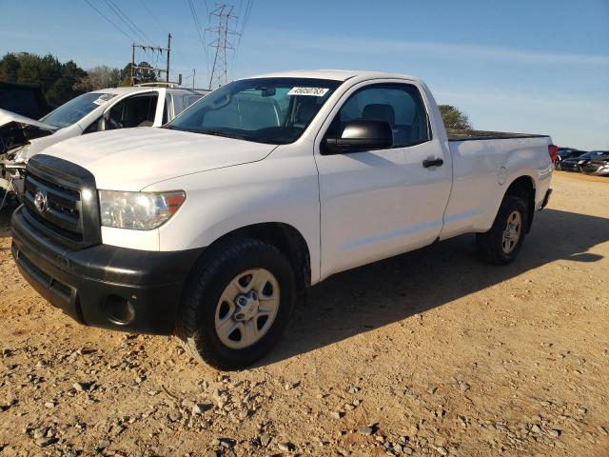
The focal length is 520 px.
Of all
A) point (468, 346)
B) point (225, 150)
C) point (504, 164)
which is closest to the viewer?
point (225, 150)

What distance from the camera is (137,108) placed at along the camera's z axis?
24.7 ft

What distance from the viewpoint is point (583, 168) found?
2844cm

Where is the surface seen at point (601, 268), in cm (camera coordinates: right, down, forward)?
(349, 47, 613)

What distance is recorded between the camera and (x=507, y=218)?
220 inches

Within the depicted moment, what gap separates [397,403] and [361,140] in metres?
1.67

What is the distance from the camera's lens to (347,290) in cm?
485

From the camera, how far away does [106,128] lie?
7.09 m

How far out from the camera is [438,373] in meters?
3.46

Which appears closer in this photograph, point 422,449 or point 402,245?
point 422,449

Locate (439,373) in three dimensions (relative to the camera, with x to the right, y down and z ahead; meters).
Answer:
(0.89, 0.96, 3.46)

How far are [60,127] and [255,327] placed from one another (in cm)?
503

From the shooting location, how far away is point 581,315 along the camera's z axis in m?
4.68

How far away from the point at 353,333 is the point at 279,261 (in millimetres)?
1039

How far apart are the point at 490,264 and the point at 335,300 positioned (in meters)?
2.22

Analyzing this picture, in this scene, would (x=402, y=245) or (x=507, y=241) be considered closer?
(x=402, y=245)

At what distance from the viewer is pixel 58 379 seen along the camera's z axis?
10.1 ft

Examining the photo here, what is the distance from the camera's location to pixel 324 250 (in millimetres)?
3590

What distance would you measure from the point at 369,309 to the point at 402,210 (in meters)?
0.91

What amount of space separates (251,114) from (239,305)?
1520mm

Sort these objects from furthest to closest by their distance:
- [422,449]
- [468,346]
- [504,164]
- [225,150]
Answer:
[504,164], [468,346], [225,150], [422,449]

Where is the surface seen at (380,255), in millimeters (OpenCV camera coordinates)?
(597, 214, 4125)
